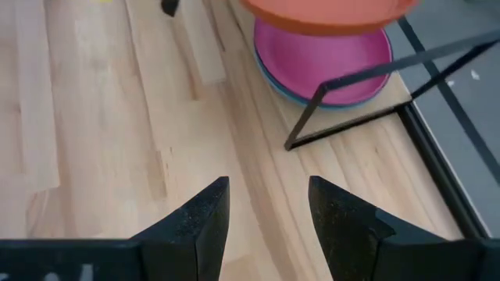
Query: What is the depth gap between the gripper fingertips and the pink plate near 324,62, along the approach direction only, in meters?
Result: 0.275 m
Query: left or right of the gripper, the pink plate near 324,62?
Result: right
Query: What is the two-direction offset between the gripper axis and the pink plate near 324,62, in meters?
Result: 0.093 m right / 0.034 m up
